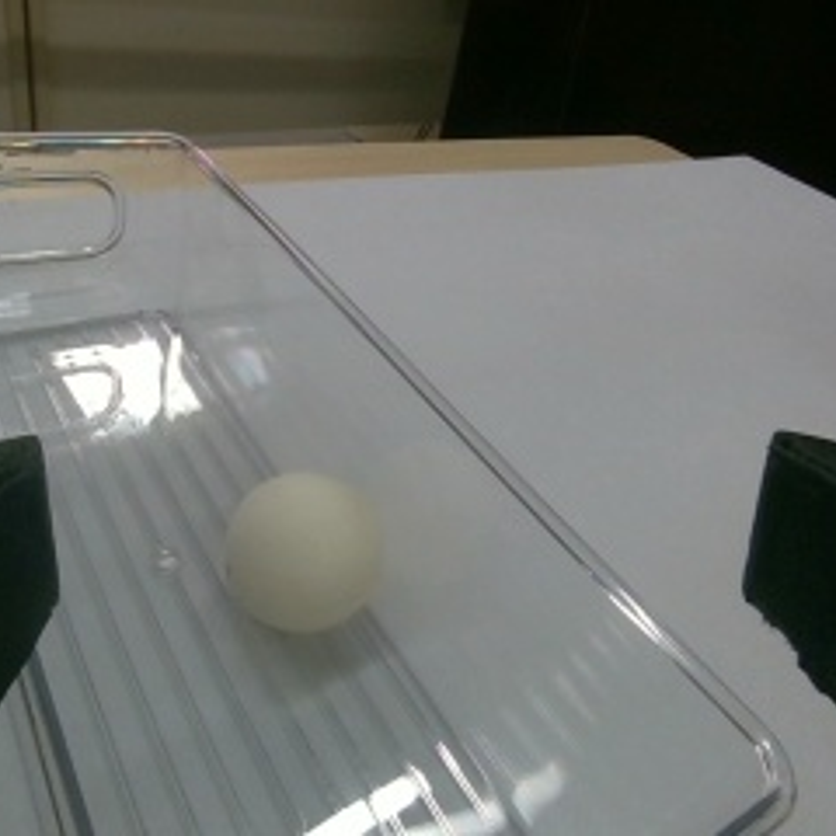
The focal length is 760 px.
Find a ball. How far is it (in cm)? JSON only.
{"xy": [304, 552], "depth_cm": 18.4}
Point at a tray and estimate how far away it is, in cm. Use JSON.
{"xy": [29, 148], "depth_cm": 24.6}
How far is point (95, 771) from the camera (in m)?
0.17
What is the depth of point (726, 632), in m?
0.23
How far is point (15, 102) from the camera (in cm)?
138.9
